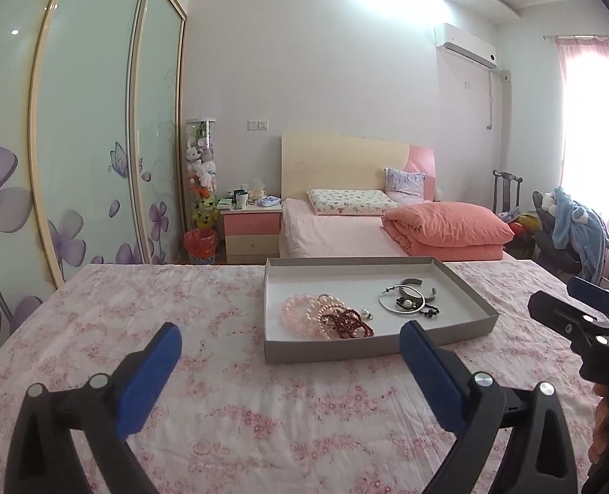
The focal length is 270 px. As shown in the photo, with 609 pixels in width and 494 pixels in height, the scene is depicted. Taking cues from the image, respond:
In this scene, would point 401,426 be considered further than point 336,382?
No

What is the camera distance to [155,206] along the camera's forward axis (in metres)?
1.589

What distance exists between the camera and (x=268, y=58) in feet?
6.098

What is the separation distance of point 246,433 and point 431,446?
0.169 m

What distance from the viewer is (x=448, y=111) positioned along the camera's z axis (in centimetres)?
222.6

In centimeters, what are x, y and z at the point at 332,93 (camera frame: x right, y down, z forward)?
(26.3, -135.2, 205.7)

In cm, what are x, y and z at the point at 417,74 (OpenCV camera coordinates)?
(114.2, -171.1, 205.1)

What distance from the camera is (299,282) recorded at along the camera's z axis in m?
0.441

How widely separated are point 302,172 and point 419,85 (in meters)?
1.520

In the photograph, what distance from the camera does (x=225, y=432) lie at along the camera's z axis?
0.606ft

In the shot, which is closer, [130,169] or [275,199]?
[130,169]

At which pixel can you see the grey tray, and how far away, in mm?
(469, 293), 374 mm

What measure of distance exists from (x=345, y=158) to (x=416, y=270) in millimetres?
1921

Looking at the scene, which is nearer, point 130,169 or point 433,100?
point 130,169

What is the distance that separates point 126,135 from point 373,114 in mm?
2009

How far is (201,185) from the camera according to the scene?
78.31 inches

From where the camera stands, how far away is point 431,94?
7.031 ft

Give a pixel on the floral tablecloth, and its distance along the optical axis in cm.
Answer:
[249, 423], 19.7 cm

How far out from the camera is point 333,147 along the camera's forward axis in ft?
7.129
